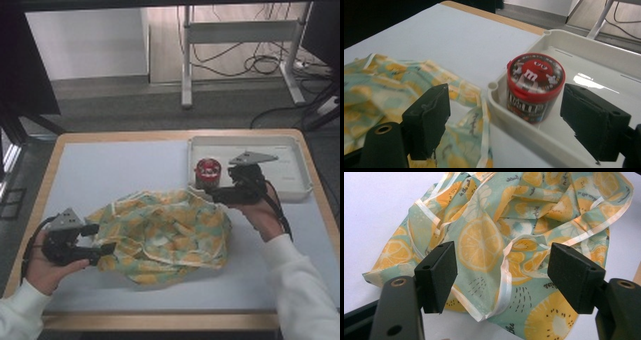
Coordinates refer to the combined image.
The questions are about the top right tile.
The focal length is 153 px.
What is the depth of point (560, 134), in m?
0.20
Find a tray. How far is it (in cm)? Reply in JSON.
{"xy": [589, 45], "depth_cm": 26.9}
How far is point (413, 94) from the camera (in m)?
0.21
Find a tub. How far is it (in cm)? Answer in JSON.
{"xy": [534, 87], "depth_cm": 15.8}
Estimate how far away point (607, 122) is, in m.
0.06
